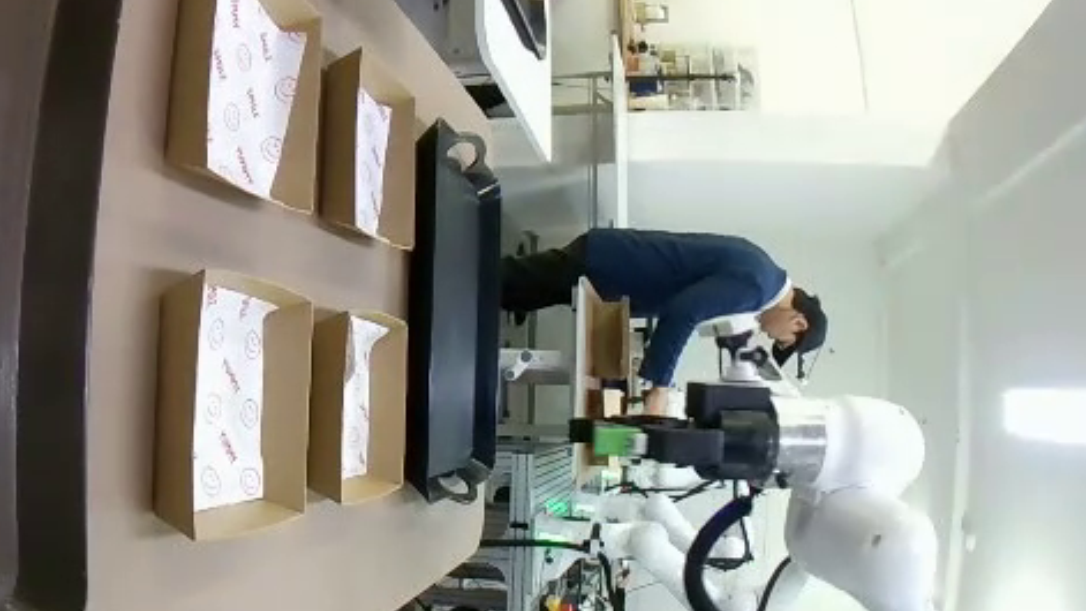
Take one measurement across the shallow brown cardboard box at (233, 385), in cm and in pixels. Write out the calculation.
Real size ≈ 15.6 cm
Opposite edges: (228, 535), (238, 274)
Apparent size = √((238 − 228)² + (535 − 274)²) = 261 px
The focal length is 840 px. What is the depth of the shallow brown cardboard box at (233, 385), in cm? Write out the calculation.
Depth = focal length × real size / apparent size = 840 × 15.6 / 261 = 50.2 cm
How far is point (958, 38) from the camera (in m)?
3.319
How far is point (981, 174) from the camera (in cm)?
306.9
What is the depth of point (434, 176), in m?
0.811
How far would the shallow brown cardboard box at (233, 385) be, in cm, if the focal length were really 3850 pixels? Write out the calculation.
Depth = focal length × real size / apparent size = 3850 × 15.6 / 261 = 230.1 cm
